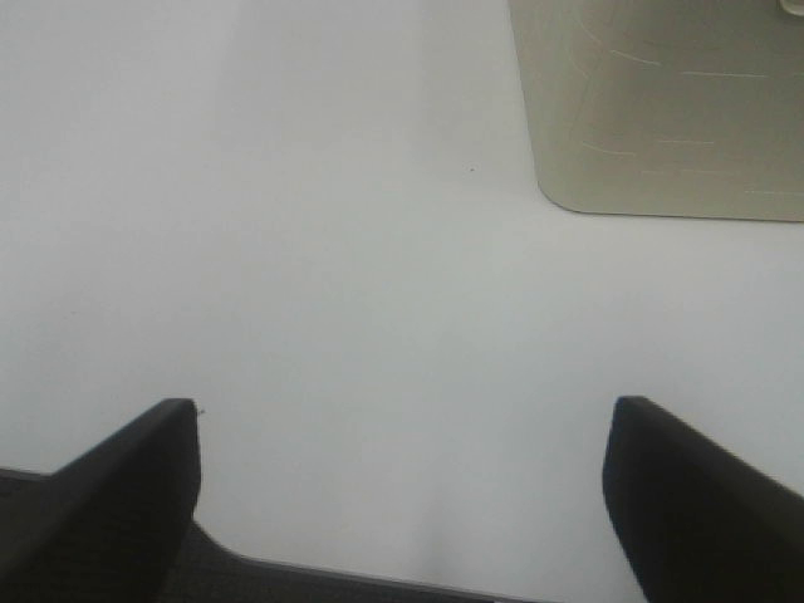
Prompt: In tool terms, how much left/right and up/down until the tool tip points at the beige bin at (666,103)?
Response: Right by 13.4 cm / up by 4.2 cm

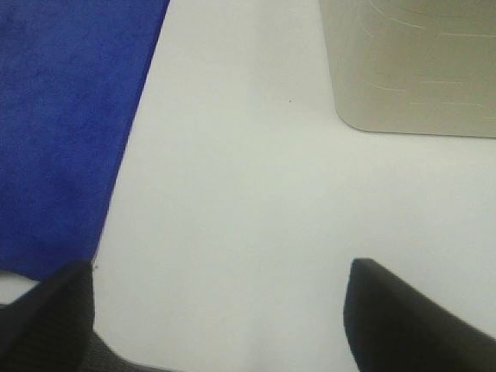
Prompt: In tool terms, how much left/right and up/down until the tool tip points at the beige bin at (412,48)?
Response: Right by 13.7 cm / up by 4.9 cm

